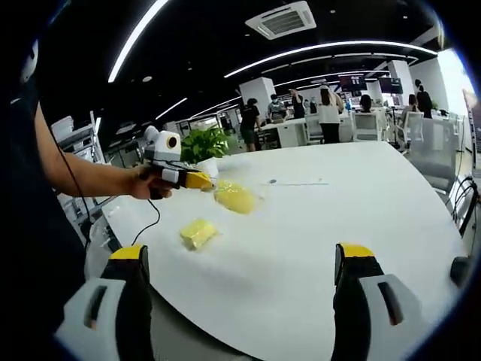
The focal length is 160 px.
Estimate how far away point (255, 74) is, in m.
4.835
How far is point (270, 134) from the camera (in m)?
3.932
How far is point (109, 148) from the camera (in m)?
4.233
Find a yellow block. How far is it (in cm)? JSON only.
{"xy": [201, 229], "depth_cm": 42.2}
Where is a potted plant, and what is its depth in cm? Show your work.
Pixel: (204, 146)
Opposite edges: (197, 165), (211, 127)
Apparent size = sqrt((211 - 197)^2 + (165 - 127)^2) = 40 px
True size ≈ 23.8 cm
Distance = focal length * true size / apparent size = 160 * 23.8 / 40 = 95.2 cm
